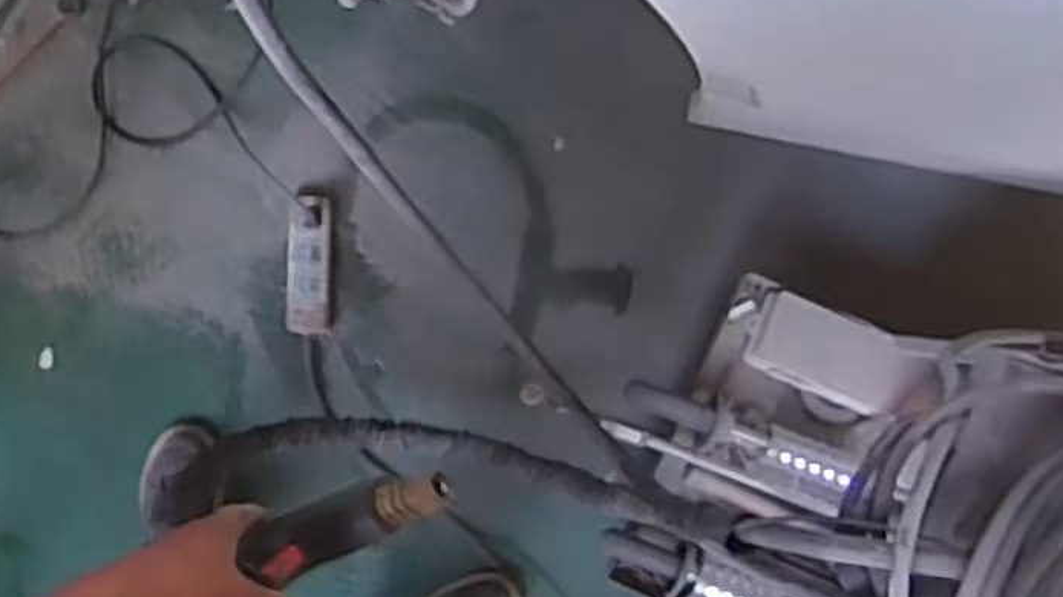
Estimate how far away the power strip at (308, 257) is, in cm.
138.1
